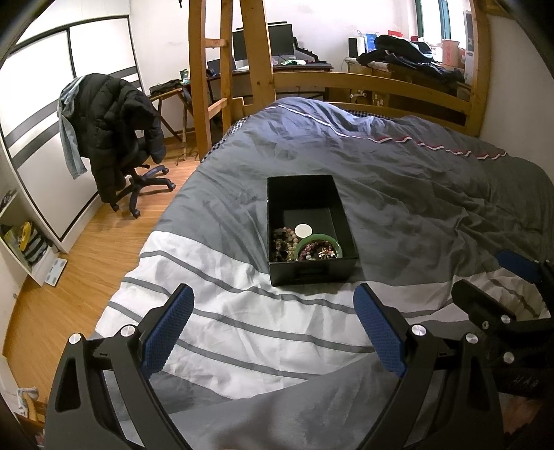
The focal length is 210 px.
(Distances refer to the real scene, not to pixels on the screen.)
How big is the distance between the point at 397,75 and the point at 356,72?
34.38 inches

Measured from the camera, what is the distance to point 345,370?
0.556ft

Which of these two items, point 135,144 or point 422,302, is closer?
point 422,302

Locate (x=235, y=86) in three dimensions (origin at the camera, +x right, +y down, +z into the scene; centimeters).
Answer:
(-37.6, -136.5, 166.4)

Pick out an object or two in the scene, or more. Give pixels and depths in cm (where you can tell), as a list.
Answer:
- green bangle (320, 238)
- duvet (416, 193): 38.8 cm
- black open box (312, 273): 28.0 cm
- black jacket (114, 131): 86.8 cm

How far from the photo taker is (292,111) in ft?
1.859

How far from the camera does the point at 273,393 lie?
0.517 ft

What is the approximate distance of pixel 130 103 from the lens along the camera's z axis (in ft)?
2.507

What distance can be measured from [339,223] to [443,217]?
0.265m

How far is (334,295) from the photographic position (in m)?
0.279

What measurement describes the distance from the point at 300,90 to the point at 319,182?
1.851 m

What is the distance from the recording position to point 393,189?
0.401 metres

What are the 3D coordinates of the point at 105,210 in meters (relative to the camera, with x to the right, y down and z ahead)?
(-1.519, -0.182, 1.460)

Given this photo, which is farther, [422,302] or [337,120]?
[337,120]

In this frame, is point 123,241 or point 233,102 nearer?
point 233,102

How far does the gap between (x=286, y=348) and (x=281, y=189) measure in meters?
0.265

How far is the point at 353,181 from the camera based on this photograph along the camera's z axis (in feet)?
1.365

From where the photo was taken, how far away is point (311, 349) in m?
0.230
